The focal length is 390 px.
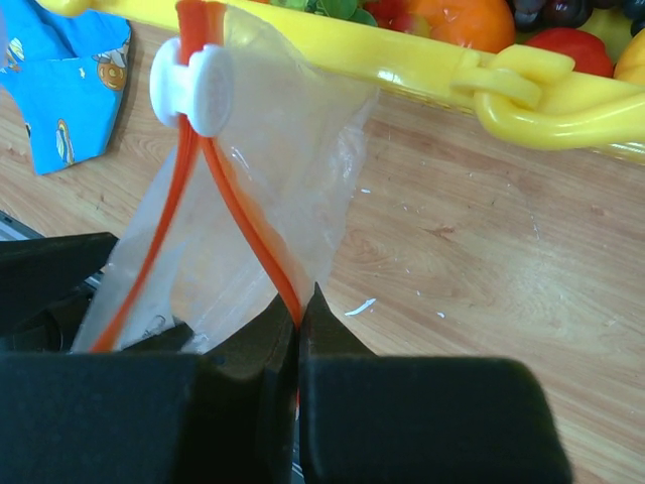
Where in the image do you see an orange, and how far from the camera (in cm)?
(459,18), 25.0 cm

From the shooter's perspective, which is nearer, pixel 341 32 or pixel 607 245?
pixel 341 32

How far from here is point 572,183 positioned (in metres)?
0.290

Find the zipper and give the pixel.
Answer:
(247, 223)

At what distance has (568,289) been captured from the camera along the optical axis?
299 millimetres

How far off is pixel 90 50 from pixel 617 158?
0.518 m

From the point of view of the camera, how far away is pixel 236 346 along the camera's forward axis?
0.276ft

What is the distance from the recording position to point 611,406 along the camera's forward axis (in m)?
0.296

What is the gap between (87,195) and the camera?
479 millimetres

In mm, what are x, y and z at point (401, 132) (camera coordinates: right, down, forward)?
(70, -91, 332)

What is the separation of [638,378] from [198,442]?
364 millimetres

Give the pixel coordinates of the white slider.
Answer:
(194, 85)

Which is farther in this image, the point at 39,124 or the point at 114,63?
the point at 39,124

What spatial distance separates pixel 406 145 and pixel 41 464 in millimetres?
332

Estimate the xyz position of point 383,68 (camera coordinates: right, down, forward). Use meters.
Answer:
(0.017, -0.047, 0.107)

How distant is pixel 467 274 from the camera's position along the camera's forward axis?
32.5cm

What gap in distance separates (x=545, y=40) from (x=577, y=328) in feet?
0.685

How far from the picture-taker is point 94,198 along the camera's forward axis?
0.475m

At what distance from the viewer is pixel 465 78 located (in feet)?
0.297
